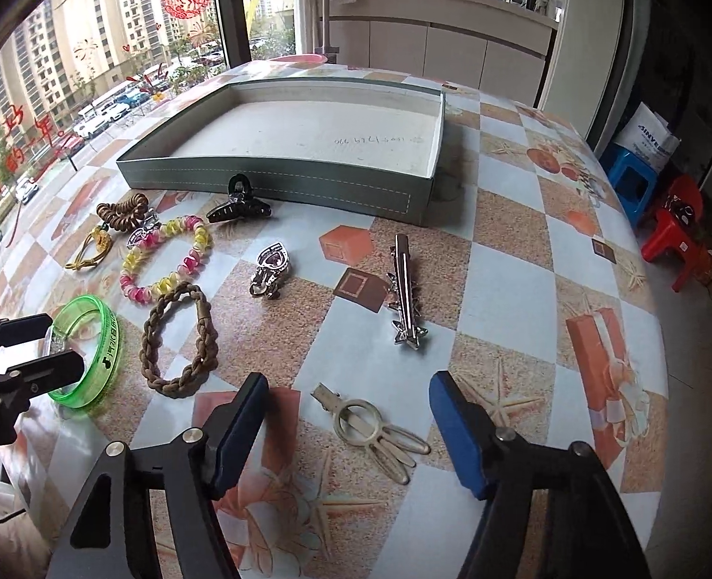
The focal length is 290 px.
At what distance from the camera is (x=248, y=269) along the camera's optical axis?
0.519ft

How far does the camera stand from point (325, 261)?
6.34 inches

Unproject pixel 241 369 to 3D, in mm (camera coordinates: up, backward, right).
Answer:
(-37, -125, -54)

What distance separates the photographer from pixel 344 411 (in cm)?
11.5

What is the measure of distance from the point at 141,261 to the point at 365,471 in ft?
0.629

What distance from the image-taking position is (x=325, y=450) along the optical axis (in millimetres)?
106

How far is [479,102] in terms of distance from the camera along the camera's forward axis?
0.343m

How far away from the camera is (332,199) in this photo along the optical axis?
178 mm

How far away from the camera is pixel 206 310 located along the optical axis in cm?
13.9

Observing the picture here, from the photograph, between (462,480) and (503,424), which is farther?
(503,424)

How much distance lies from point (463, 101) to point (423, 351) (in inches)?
15.53

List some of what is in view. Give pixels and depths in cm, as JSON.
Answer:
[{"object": "pale metal hair clip", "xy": [371, 429], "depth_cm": 11.1}]

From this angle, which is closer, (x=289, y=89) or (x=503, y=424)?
(x=503, y=424)

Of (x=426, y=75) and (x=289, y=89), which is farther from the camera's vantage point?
(x=426, y=75)

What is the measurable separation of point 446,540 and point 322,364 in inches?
3.92

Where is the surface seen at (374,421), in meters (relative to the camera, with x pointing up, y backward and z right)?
(-0.056, -0.113, 0.008)

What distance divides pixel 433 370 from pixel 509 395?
0.041 metres

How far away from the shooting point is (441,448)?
0.348 ft
